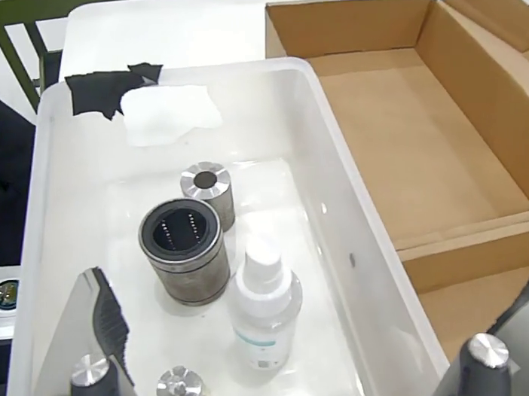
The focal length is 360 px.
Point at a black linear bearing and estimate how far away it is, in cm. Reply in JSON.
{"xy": [188, 254], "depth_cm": 21.9}
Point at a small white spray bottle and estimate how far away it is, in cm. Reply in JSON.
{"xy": [263, 305], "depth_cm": 16.7}
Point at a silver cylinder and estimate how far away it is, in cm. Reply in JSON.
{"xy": [207, 186], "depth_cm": 27.2}
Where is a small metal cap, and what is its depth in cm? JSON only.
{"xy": [183, 388], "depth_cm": 20.4}
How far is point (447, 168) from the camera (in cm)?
36.3
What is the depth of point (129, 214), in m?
0.312
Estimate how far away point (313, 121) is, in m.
0.272
